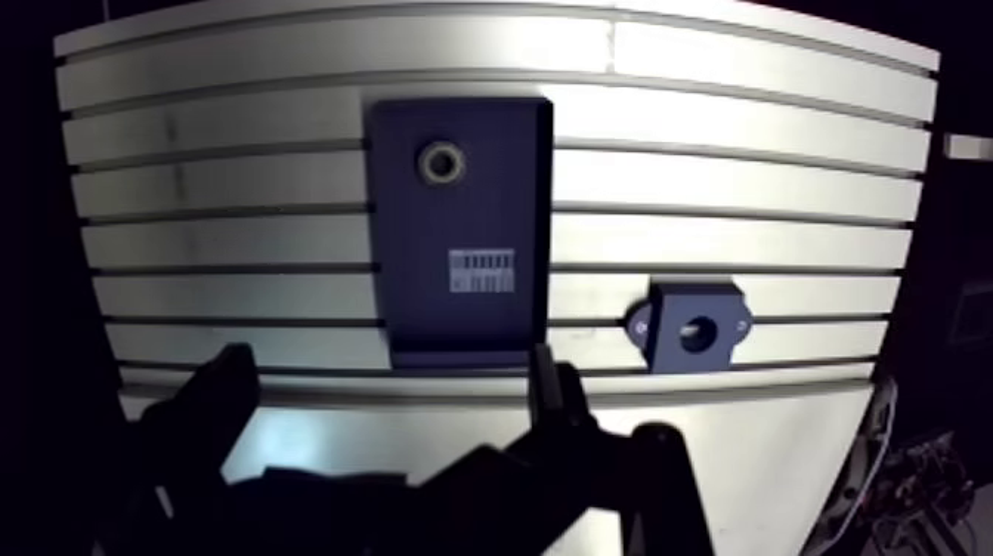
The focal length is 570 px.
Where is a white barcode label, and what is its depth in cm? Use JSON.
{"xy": [480, 266], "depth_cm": 44.3}
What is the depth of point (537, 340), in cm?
45.9
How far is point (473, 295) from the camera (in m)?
0.452
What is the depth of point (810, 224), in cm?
44.0
